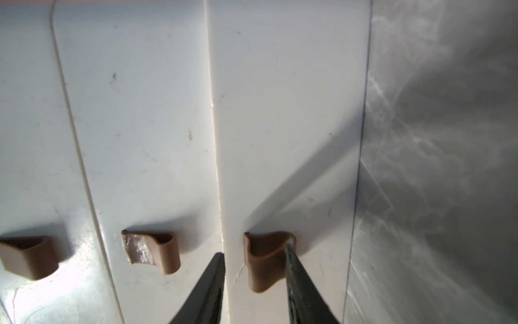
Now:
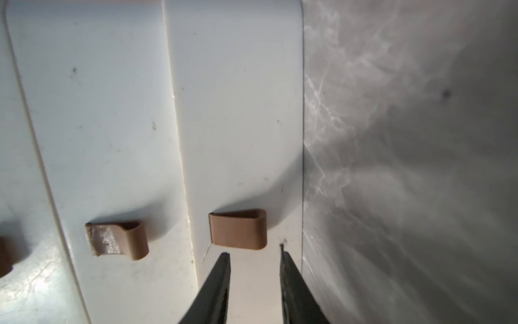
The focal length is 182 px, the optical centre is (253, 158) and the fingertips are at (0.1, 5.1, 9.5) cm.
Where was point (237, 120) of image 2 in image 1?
[280, 132]
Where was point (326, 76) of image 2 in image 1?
[408, 83]
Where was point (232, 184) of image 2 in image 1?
[271, 202]
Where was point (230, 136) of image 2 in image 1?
[270, 150]
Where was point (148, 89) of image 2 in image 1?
[182, 96]
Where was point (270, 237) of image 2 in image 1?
[306, 262]
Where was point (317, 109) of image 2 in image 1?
[387, 123]
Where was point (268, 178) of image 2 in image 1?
[313, 198]
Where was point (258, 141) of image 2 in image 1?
[303, 156]
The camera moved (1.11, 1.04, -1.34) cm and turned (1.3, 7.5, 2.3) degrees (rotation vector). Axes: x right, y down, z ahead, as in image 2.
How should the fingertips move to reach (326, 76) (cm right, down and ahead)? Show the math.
In image 1: (408, 83)
Lens distortion: small
With the camera's turn undone = (408, 83) rotated by (-1.3, -7.5, -2.3) degrees = (367, 89)
Parallax in x = 367 - 326 = 41 px
Pixels from centre = 367 - 253 = 114 px
Depth = (focal length * move right - pixels from centre * move ahead) / parallax = (182 * 1.11 - 114 * (-1.34)) / 41 = (202.02 - (-152.76)) / 41 = 354.78 / 41 = 8.7 cm
Right of the camera: about 3.5 cm
Down from the camera: about -3.6 cm
From the fingertips = (right, down, depth) - fingertips = (3.5, -3.6, 8.7) - (0.1, 5.1, 9.5) = (3.4, -8.7, -0.8) cm
Would closing now pinch that exact spot? no
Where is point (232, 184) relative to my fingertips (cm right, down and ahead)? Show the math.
In image 1: (271, 202)
Lens distortion: small
With the camera's turn undone = (271, 202) rotated by (-1.3, -7.5, -2.3) degrees = (249, 206)
Parallax in y = 206 - 184 = 22 px
Pixels from centre = 206 - 158 = 48 px
Depth = (focal length * move down - pixels from centre * move ahead) / parallax = (182 * 1.04 - 48 * (-1.34)) / 22 = (189.28 - (-64.32)) / 22 = 253.6 / 22 = 11.5 cm
Right of the camera = (x - centre x) * depth / focal length = (232 - 253) * 11.5 / 182 = -1.3 cm
Down from the camera = (y - centre y) * depth / focal length = (184 - 158) * 11.5 / 182 = 1.6 cm
From the fingertips = (right, down, depth) - fingertips = (-1.3, 1.6, 11.5) - (0.1, 5.1, 9.5) = (-1.4, -3.5, 2.0) cm
Would closing now pinch that exact spot? no
